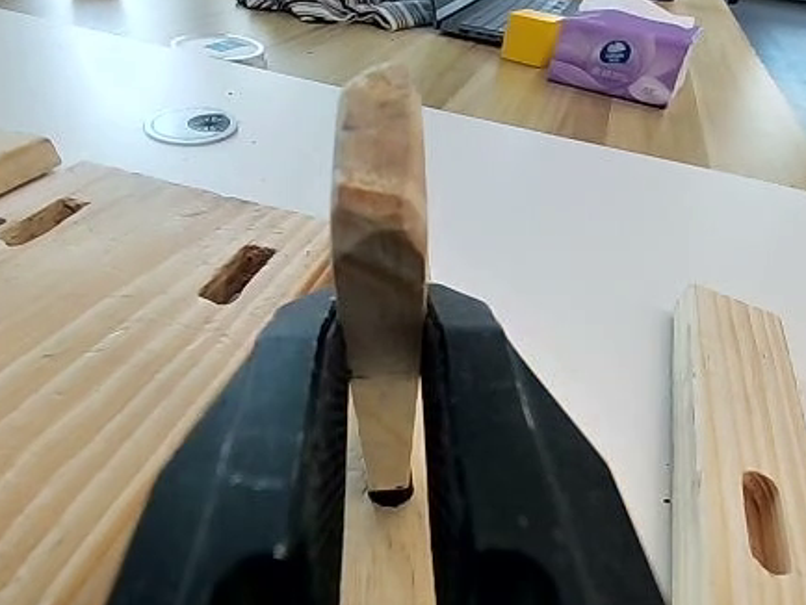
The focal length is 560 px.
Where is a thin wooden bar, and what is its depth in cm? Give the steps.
Location: (383, 208)
Opposite edges: (335, 285), (428, 285)
Span in the image = 428 - 335 = 93 px
Actual span ≈ 1.3 cm
Depth = focal length × actual span / span in the image = 560 × 1.3 / 93 = 7.8 cm
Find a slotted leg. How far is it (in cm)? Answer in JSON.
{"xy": [743, 453], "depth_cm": 17.2}
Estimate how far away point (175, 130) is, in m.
0.353
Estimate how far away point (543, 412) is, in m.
0.067
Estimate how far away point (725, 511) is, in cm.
15.7
